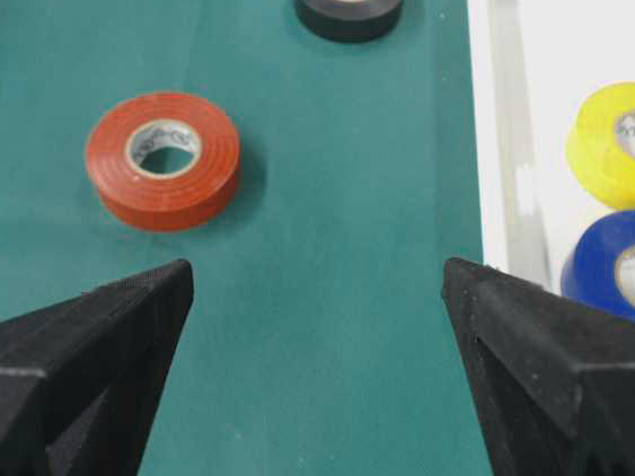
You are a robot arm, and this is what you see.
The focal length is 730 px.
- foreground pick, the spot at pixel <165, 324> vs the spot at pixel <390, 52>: the spot at pixel <165, 324>
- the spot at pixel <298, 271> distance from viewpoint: 34.3cm
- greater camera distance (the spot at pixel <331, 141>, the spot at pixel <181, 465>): the spot at pixel <331, 141>
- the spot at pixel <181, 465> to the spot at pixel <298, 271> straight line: 10.2cm
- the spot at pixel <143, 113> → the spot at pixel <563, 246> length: 21.6cm
